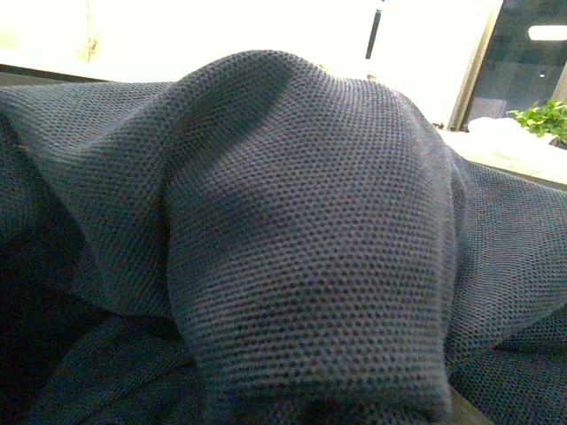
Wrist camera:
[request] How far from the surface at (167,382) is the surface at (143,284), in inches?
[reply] It's about 1.0 in.
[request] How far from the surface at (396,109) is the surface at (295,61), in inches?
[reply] It's about 0.8 in.
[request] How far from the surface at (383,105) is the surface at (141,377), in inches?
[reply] It's about 3.0 in.
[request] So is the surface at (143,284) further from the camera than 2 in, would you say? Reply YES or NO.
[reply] YES
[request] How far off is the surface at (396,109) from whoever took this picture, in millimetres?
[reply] That's 65 mm.
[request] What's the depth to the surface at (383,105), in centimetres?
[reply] It's roughly 6.5 cm from the lens.
